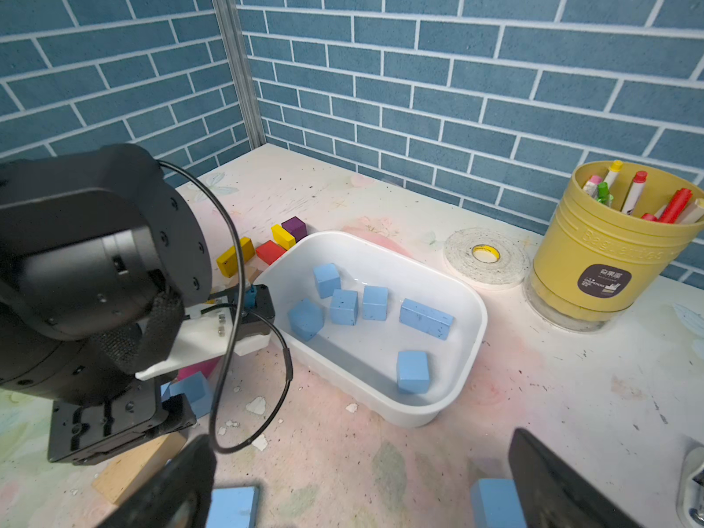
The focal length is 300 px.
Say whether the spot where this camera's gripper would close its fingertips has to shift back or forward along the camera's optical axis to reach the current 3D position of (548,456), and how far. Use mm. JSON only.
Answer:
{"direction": "back", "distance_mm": 17}

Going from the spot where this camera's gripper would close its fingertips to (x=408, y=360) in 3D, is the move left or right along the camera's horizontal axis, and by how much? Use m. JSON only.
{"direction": "right", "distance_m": 0.059}

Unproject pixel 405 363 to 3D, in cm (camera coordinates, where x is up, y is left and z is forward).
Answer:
(-9.8, -5.6, 31.1)

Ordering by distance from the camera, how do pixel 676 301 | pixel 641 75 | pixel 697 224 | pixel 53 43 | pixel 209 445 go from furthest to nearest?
pixel 53 43 > pixel 676 301 > pixel 641 75 > pixel 697 224 > pixel 209 445

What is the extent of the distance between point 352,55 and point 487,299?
0.470 meters

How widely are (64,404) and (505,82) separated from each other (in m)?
0.588

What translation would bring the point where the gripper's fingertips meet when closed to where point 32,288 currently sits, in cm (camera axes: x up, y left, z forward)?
(4.4, 13.7, 3.3)

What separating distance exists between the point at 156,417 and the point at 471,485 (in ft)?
0.856

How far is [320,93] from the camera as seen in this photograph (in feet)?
2.117

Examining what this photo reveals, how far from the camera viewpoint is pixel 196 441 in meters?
0.087

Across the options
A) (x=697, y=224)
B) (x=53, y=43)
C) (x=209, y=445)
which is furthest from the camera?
(x=53, y=43)

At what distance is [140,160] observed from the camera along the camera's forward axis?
140 mm

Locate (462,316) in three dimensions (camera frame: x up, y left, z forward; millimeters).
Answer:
(-58, -132, 351)

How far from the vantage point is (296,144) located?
2.521ft

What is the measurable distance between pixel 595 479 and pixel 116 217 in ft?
1.304

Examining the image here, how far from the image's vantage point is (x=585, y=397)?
0.310 m

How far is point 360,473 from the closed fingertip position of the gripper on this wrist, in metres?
0.216

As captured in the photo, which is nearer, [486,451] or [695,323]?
[486,451]

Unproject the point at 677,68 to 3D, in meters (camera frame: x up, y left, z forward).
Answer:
(0.207, -0.369, 0.339)

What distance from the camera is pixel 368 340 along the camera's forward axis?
14.40 inches

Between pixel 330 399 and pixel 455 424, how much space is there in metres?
0.131

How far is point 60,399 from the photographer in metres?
0.177

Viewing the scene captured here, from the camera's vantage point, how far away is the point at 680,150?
0.371 m

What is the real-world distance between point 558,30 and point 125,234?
51.2cm

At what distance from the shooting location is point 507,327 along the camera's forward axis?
1.233ft

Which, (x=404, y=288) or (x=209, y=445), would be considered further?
(x=404, y=288)
